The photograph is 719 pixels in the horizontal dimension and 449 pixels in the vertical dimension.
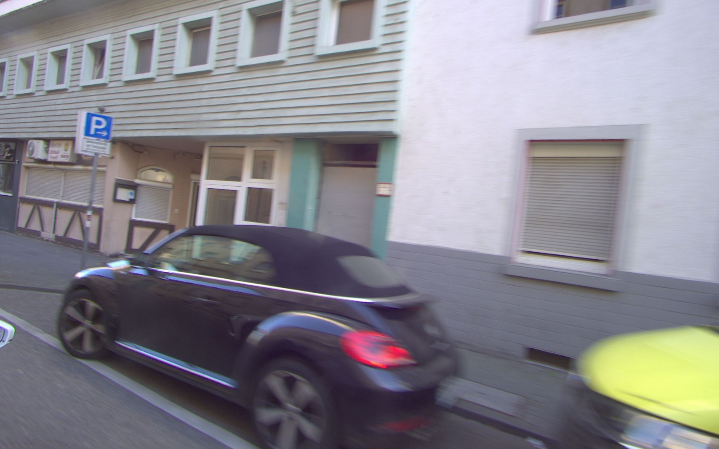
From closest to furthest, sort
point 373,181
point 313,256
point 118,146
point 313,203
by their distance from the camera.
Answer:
point 313,256
point 373,181
point 313,203
point 118,146

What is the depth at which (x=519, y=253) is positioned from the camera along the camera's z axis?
5.14m

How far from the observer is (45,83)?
34.9 feet

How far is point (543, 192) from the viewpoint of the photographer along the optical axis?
5.02m

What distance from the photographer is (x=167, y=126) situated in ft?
26.9

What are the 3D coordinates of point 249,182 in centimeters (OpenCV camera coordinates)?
(-232, -105, 768)

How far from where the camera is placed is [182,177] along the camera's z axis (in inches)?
401

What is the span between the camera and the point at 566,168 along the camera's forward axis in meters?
4.92

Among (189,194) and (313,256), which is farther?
(189,194)

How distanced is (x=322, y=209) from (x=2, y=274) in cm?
580

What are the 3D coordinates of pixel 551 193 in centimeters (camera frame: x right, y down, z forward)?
(257, -53, 498)

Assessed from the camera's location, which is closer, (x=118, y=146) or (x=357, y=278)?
(x=357, y=278)

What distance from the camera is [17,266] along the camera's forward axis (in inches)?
292

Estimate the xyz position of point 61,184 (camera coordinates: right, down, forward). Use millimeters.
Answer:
(-8762, -1412, 10817)

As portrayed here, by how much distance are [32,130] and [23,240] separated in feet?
10.4

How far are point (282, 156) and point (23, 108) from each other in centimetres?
988

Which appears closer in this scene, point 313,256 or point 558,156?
point 313,256

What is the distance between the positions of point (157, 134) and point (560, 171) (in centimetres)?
813

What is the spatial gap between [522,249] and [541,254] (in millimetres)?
246

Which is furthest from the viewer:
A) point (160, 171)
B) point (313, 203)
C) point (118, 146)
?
point (160, 171)

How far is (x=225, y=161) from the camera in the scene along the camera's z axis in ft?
74.6

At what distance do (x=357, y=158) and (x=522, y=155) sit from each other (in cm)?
440

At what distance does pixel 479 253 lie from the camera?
205 inches
